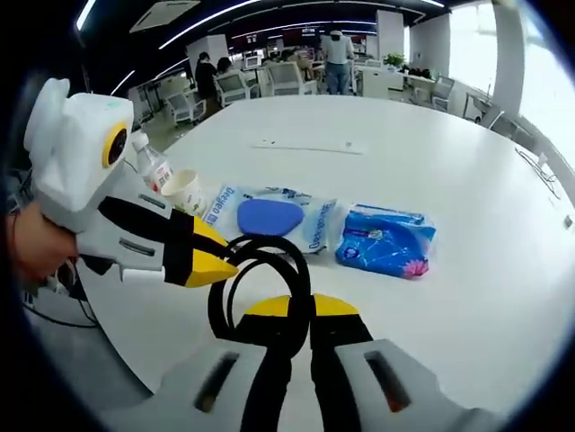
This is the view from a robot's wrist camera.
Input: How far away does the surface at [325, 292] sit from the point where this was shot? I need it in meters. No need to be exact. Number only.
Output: 0.21
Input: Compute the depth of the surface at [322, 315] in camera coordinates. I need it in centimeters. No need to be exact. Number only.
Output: 8
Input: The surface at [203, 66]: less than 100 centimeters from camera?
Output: no
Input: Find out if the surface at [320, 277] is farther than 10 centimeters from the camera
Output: yes
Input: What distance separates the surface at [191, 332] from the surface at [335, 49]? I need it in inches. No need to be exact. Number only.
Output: 112
